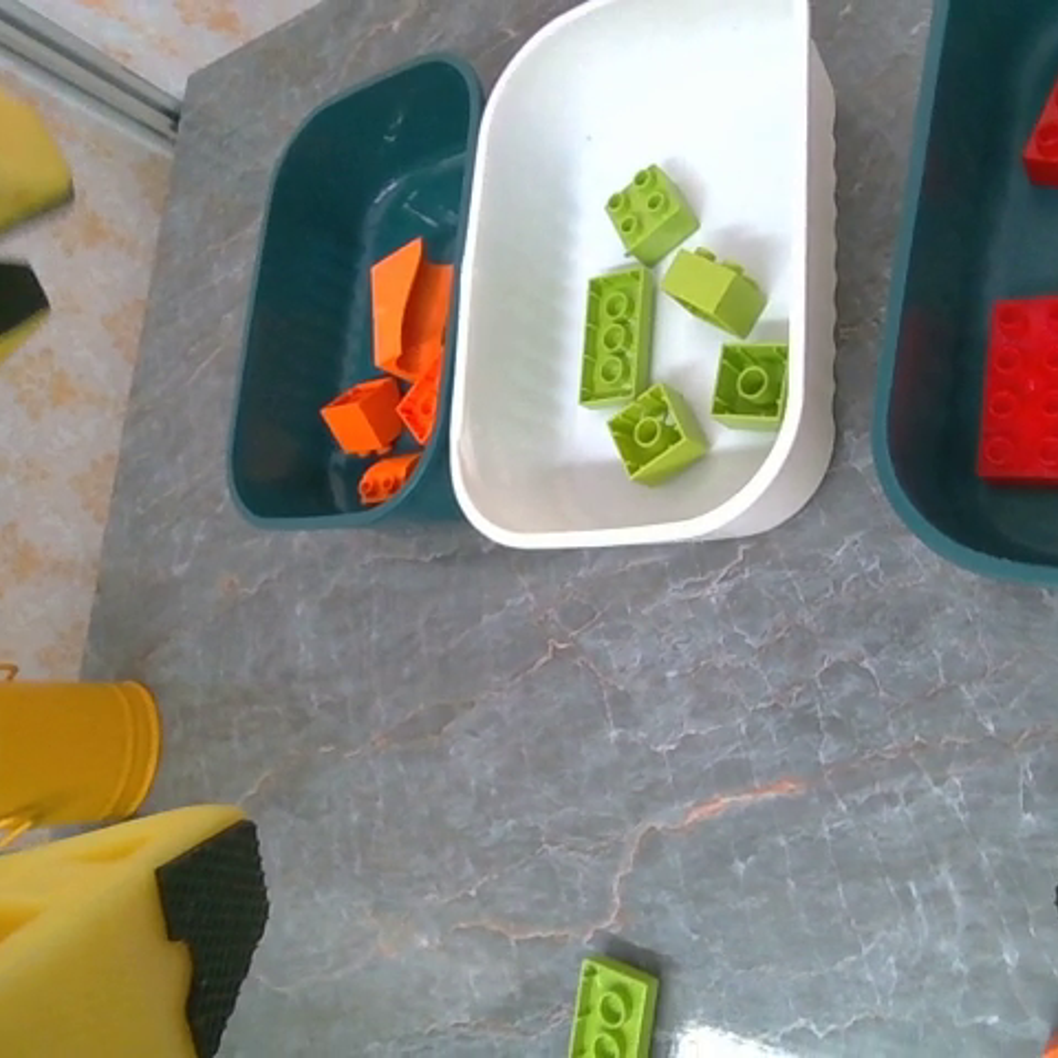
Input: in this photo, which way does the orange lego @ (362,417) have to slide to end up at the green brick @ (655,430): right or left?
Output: right
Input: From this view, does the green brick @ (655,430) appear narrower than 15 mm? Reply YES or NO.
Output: NO
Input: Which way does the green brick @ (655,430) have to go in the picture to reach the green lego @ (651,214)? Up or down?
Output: up
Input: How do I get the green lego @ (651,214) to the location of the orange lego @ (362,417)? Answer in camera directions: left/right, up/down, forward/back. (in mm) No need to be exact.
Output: left 157, down 84, forward 72
